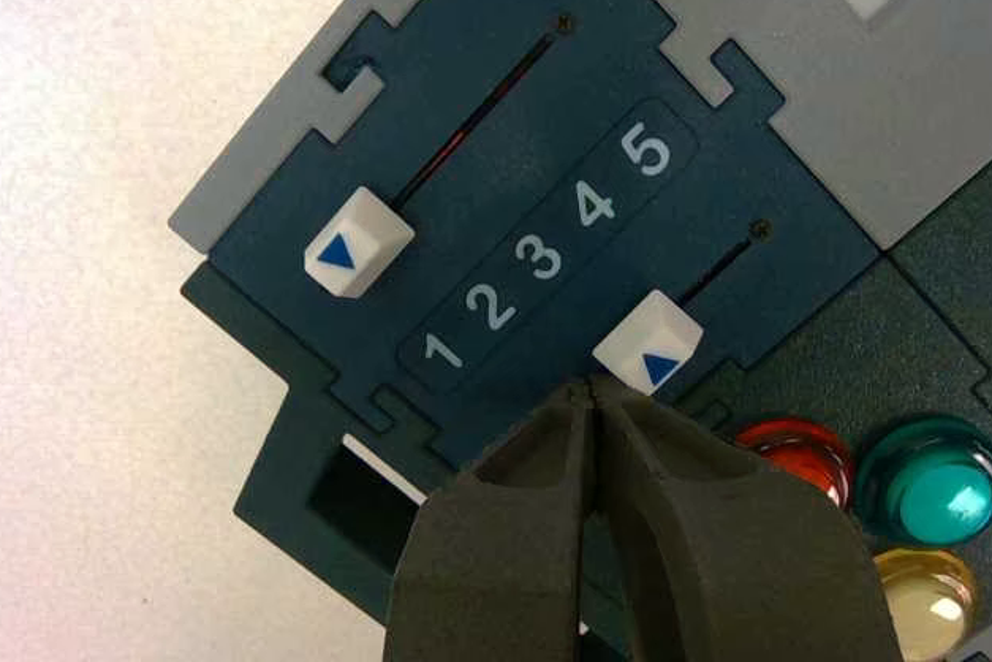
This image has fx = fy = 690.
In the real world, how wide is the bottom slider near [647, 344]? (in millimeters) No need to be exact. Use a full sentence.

The bottom slider near [647, 344] is approximately 19 millimeters in width.

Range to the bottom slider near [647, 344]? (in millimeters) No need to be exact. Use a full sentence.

From the viewpoint of this photo, the bottom slider near [647, 344] is 132 millimeters away.

